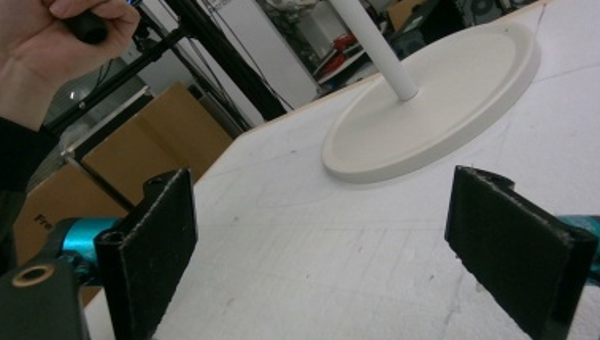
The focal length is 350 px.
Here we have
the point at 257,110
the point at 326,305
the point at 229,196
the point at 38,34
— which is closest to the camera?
the point at 326,305

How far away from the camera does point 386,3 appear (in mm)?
2920

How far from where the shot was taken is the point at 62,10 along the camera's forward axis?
250 millimetres

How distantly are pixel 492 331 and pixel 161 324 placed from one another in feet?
1.005

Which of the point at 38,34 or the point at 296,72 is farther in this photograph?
the point at 296,72

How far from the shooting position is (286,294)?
0.248m

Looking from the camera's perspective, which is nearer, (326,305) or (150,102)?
(326,305)

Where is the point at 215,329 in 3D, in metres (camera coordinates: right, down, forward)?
(-0.068, 0.128, 0.271)

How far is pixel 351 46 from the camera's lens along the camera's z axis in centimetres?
287.2

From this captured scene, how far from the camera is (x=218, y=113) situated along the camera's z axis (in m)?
2.294

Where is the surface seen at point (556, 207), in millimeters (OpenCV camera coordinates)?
(121, 18, 167)

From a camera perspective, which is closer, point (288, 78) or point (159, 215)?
point (159, 215)

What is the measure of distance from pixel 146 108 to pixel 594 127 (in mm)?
2118

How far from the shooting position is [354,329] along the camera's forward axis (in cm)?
18.7

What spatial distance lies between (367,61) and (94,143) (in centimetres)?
206.0

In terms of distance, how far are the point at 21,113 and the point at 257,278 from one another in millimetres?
231

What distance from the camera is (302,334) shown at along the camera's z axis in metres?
0.208

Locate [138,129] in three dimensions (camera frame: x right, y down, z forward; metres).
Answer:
(-0.924, -0.232, 1.940)

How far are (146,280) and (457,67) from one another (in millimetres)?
320

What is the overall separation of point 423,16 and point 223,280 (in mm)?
1645

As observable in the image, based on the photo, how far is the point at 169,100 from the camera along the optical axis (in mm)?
2066

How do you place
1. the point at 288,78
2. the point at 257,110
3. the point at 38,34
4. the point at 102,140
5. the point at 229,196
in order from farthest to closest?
1. the point at 288,78
2. the point at 102,140
3. the point at 257,110
4. the point at 229,196
5. the point at 38,34

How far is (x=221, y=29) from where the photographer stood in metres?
1.451
